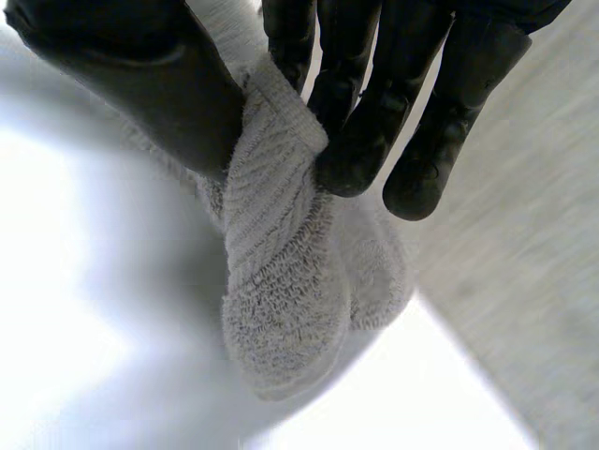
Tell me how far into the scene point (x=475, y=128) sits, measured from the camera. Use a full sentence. The estimated depth of point (x=475, y=128) from the camera is 60cm.
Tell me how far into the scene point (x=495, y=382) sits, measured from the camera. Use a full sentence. The estimated depth of point (x=495, y=382) from the camera is 57cm.
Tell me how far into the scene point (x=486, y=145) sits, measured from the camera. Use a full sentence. The estimated depth of point (x=486, y=145) from the camera is 59cm.
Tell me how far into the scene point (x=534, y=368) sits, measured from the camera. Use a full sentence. The estimated depth of point (x=534, y=368) from the camera is 54cm.
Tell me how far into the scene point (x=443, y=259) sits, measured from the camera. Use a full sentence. The estimated depth of point (x=443, y=259) from the camera is 63cm.
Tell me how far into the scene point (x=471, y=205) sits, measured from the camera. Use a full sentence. The estimated depth of point (x=471, y=205) from the camera is 60cm.
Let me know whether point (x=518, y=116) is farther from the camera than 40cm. Yes.
